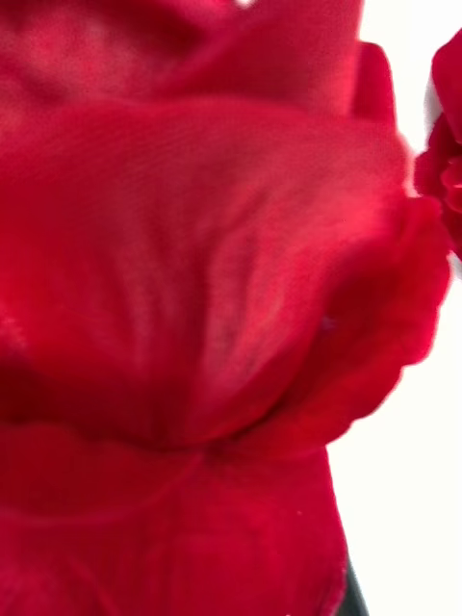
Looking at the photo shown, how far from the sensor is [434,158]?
3.32 inches

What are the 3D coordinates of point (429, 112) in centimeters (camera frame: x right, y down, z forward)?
(4.4, -4.3, 8.2)

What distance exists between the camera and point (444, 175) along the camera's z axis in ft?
0.263

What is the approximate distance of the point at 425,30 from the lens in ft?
0.254

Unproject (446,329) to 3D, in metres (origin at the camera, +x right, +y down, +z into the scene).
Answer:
(0.056, 0.006, 0.097)

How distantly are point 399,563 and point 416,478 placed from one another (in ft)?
0.109

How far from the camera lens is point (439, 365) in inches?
3.95

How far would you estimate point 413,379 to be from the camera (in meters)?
0.101

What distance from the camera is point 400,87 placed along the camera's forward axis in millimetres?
80

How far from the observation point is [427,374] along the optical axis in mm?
101

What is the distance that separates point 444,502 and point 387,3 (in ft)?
0.436

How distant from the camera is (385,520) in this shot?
0.377 feet

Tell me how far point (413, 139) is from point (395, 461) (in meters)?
0.087

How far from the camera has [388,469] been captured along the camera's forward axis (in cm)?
11.0

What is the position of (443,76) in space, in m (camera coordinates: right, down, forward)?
(0.042, -0.046, 0.073)
